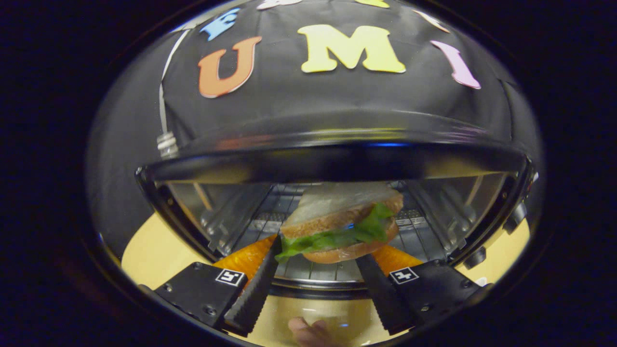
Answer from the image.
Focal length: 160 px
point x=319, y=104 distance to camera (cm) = 44.9
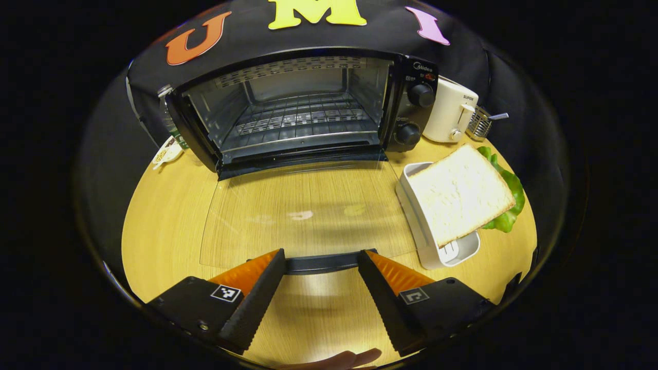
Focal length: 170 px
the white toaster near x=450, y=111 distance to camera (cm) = 19.6
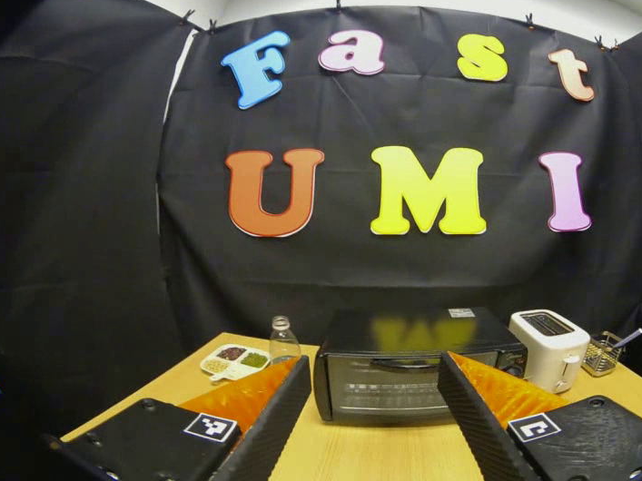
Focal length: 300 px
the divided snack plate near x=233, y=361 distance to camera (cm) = 63.2
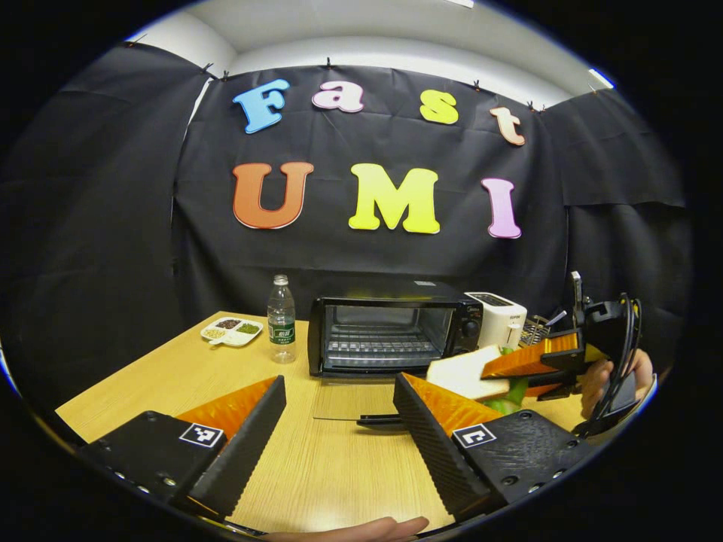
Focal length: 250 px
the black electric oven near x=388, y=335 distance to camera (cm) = 57.8
